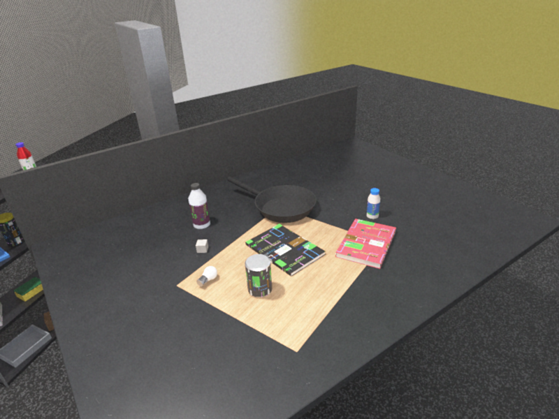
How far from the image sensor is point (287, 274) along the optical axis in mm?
1264

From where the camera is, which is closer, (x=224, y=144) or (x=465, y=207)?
(x=465, y=207)

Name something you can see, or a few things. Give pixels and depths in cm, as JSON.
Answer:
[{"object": "pan", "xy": [281, 201], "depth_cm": 163.8}, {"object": "cube", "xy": [202, 246], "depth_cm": 136.0}, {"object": "bottle", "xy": [373, 204], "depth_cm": 147.7}]

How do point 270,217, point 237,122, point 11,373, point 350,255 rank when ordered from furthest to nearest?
1. point 11,373
2. point 237,122
3. point 270,217
4. point 350,255

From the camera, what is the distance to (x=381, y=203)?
1599mm

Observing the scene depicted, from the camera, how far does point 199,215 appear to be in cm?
147.1

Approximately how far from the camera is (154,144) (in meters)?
1.569

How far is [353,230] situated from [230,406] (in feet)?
2.418

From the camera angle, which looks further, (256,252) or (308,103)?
(308,103)

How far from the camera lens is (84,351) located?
1042mm

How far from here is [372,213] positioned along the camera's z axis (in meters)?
1.498

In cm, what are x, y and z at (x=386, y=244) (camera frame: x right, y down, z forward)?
(35.8, 11.6, 134.2)

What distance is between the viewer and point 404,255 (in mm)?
1316

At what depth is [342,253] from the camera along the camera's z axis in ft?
4.301

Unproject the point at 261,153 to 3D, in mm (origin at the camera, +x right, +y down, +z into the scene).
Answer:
(-84, -261, 1889)

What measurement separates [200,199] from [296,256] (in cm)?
41.1

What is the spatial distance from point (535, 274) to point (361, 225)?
1.475 metres

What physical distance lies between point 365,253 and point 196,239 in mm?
594
